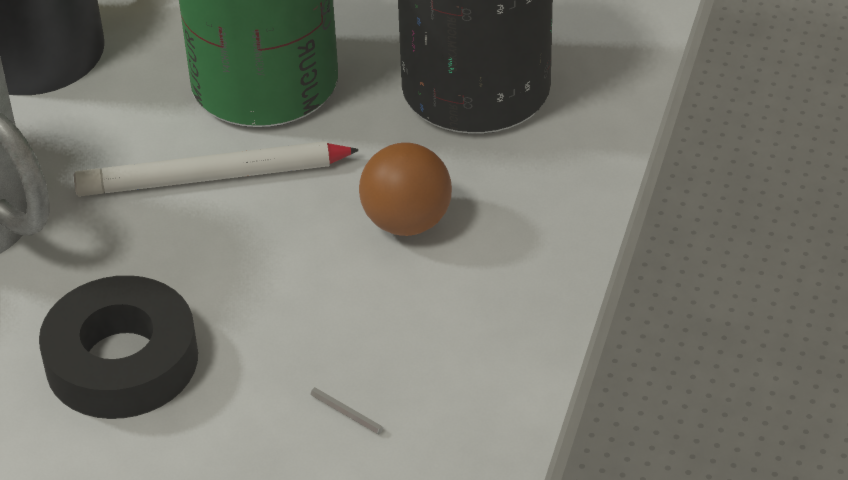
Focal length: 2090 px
> the depth at the marker located at [208, 167]?
[A] 99.1cm
[B] 210.4cm
[A]
> For the spot at [67, 19] and the spot at [808, 289], which is farther from the camera?
[A] the spot at [67, 19]
[B] the spot at [808, 289]
[B]
> Is the gap between the camera and the ball located at [405, 189] smaller than 170cm?
[A] Yes
[B] No
[A]
> depth from camera for the spot at [298, 99]
[A] 47.6cm
[B] 101.4cm
[C] 216.0cm
[B]
> Compute the depth of the spot at [448, 43] in camera coordinates.
[A] 97.5cm
[B] 54.4cm
[A]
> What's the camera depth reading for the spot at [66, 72]?
[A] 65.5cm
[B] 266.0cm
[C] 166.7cm
[D] 104.5cm
[D]
> distance from camera to the spot at [37, 82]?
[A] 104.1cm
[B] 151.7cm
[C] 221.0cm
[D] 71.5cm
[A]
> What depth does the camera see the spot at [255, 355] at?
[A] 58.6cm
[B] 92.0cm
[B]
